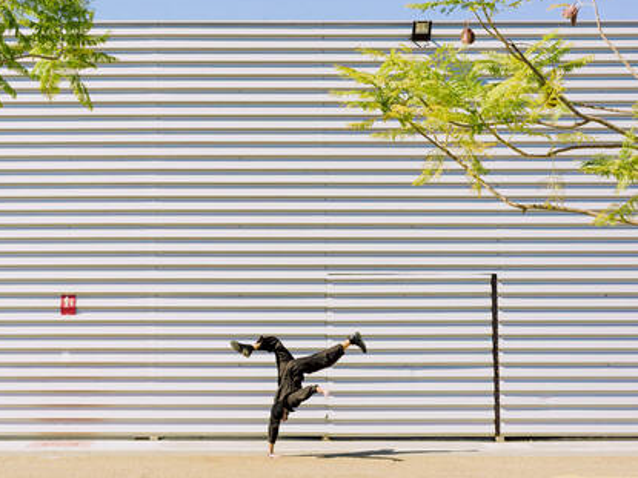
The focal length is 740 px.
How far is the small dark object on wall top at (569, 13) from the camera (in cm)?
836.7
